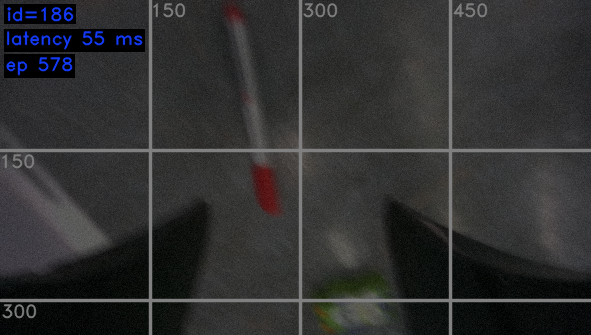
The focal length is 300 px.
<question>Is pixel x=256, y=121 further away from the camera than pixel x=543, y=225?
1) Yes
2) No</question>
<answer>2)</answer>
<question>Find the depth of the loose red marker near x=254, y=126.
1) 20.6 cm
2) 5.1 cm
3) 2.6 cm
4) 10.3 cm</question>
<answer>1)</answer>
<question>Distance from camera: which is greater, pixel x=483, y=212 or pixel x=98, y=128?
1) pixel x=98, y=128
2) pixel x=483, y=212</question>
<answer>2)</answer>
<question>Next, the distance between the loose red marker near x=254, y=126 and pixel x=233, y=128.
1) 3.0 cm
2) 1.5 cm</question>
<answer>2)</answer>
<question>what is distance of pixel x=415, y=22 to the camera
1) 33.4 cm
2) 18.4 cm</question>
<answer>2)</answer>
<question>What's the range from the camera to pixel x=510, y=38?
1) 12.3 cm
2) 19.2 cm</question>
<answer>2)</answer>
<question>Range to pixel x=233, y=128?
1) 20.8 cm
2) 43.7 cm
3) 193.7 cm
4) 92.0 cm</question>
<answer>1)</answer>
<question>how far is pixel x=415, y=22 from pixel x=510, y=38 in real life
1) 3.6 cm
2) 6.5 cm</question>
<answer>2)</answer>
